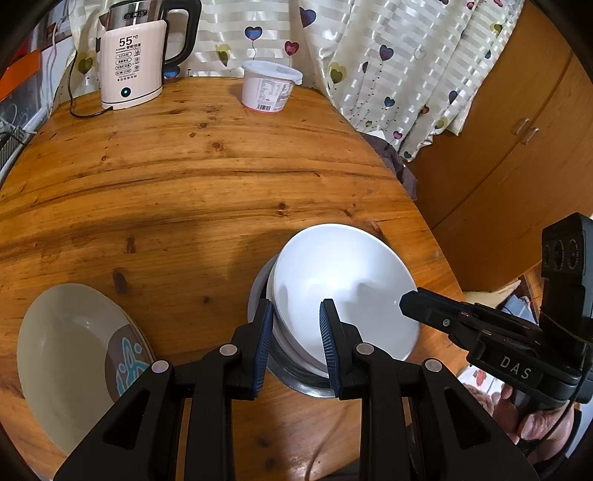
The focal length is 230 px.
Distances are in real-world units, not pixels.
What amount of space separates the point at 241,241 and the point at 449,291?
0.308 meters

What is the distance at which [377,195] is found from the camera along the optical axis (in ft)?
1.127

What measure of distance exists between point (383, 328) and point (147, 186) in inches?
11.12

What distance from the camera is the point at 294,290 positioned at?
0.145 metres

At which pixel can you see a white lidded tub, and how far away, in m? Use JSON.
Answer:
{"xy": [268, 86], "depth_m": 0.331}

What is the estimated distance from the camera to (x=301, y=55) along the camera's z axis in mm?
484

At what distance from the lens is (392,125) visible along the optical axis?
0.819m

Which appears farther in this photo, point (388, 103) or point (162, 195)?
point (388, 103)

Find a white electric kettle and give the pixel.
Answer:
[132,62]

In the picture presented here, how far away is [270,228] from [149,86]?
0.397 metres

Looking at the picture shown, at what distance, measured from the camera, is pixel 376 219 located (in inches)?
12.27

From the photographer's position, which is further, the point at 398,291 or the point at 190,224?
the point at 190,224

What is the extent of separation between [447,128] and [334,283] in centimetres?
99.6

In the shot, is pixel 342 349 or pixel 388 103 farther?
pixel 388 103

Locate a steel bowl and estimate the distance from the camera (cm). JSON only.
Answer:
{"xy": [296, 381], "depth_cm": 13.2}

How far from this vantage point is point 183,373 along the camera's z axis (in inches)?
2.59

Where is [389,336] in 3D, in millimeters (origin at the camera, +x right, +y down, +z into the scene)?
(69, 64, 146)

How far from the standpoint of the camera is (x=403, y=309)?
0.144m

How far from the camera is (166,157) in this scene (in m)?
0.253

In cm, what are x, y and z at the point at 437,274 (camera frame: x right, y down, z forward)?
(21.9, 4.0, 29.8)
